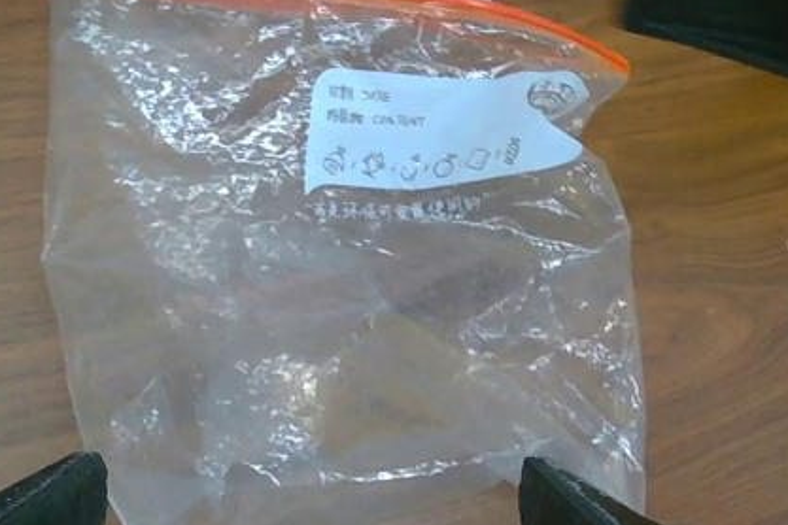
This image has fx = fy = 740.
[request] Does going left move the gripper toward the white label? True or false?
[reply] false
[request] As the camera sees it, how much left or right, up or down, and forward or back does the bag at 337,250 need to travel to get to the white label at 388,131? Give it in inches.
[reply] 0.9 right, 2.2 up, 0.3 forward
